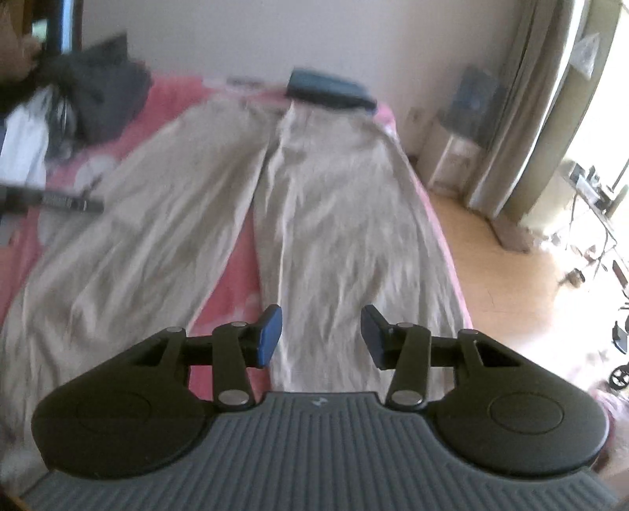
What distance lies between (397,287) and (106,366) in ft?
0.96

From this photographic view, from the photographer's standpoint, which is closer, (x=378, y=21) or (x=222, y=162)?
(x=222, y=162)

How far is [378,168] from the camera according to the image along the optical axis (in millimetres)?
493

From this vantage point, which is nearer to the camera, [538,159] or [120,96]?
[120,96]

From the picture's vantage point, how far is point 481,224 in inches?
61.92

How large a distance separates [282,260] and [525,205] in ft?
5.62

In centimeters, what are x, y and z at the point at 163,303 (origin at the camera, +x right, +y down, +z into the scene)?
(-14.8, 4.5, 24.6)

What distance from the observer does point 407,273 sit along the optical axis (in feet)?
1.08

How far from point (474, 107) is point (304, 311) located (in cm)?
149.0

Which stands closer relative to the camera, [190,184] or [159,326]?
[159,326]

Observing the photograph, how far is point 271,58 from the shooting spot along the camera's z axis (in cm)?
130.2

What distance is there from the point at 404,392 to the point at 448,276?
12.22 inches

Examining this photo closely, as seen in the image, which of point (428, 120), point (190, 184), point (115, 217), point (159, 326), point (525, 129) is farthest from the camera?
point (428, 120)

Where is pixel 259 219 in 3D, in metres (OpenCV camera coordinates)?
(-0.073, -0.044, 0.342)

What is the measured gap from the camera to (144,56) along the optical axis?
1221mm

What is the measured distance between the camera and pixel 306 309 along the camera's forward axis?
27.5 cm

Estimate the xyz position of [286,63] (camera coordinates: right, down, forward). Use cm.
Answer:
(-18.5, -103.3, 132.6)

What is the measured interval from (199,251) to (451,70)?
165.4cm

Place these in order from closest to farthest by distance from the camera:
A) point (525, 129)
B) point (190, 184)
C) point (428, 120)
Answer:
point (190, 184), point (525, 129), point (428, 120)

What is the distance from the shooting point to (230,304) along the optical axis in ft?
0.88

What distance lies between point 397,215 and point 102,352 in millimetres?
396

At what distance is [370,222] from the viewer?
383 millimetres

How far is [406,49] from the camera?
1225 mm
